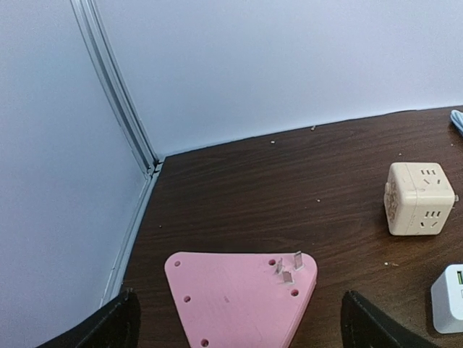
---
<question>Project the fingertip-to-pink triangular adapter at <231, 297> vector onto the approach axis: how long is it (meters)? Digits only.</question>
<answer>0.058</answer>
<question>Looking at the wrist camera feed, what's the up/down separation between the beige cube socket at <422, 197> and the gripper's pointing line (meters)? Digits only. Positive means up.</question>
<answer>+0.004</answer>
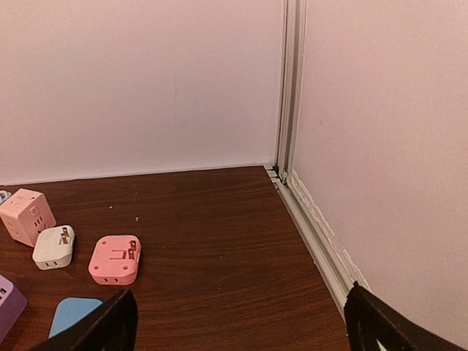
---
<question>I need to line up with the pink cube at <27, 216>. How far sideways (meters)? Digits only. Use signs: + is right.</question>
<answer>-0.282</answer>
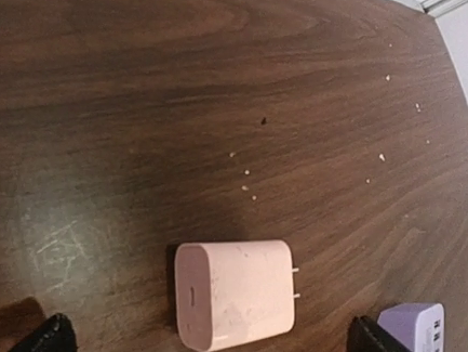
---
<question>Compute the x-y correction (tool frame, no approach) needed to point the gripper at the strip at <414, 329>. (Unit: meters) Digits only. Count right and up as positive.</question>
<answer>(+0.130, -0.094)</answer>
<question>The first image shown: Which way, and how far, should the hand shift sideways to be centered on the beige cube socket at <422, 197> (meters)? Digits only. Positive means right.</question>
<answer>+0.158</answer>
